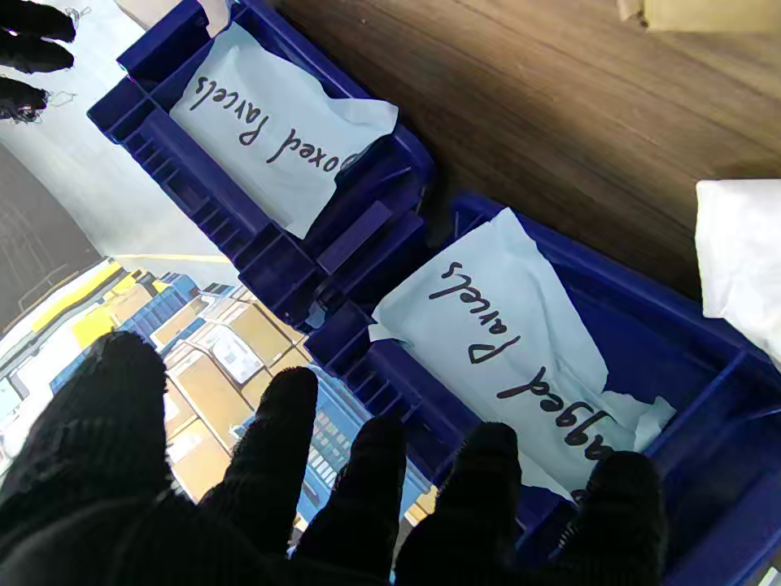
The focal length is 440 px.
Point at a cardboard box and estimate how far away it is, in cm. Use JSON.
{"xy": [217, 401], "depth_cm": 54.5}
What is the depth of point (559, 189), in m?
0.219
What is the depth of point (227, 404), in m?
0.541
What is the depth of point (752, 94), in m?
0.121
